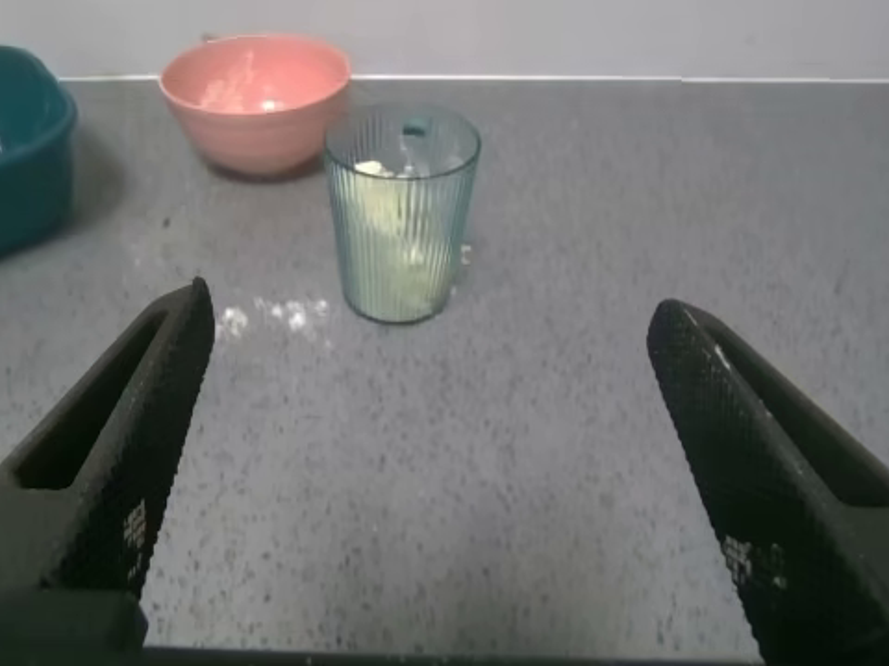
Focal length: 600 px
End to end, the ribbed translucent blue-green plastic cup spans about 0.132 m.
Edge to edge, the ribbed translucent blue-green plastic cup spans 0.075 m.
